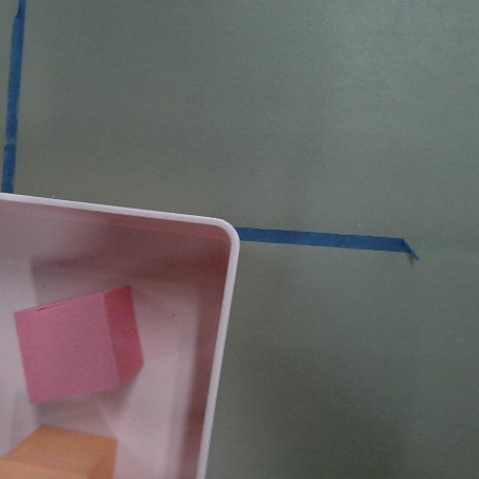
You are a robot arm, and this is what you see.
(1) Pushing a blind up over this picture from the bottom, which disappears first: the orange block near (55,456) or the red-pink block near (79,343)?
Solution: The orange block
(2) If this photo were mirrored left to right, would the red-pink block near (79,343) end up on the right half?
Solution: Yes
